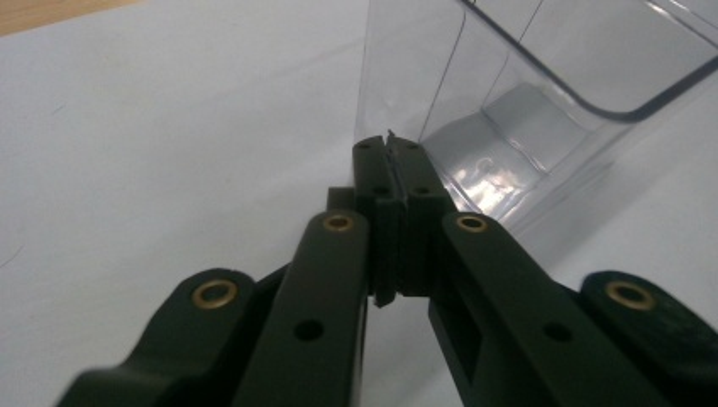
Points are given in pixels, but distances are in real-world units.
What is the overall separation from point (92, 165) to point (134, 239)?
42 mm

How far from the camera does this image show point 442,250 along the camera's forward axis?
79 millimetres

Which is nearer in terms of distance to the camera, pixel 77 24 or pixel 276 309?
pixel 276 309

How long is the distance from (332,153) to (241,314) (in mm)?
114

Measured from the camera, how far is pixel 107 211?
14.2cm

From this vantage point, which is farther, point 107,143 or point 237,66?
point 237,66

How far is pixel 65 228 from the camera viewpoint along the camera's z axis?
0.452 feet

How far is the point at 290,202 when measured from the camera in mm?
152

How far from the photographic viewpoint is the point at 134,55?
183 millimetres

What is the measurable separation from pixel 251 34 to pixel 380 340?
0.170 m

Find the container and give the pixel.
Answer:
[508,128]

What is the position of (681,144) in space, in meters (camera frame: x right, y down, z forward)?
(0.168, -0.030, 0.188)

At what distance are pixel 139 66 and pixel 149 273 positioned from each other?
10.9cm

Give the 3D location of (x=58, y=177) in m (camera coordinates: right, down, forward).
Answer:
(-0.121, -0.010, 0.147)

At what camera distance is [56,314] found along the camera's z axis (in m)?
0.123

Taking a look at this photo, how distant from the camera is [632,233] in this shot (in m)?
0.161

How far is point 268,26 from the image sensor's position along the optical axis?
203 mm

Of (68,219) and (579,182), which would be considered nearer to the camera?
(68,219)
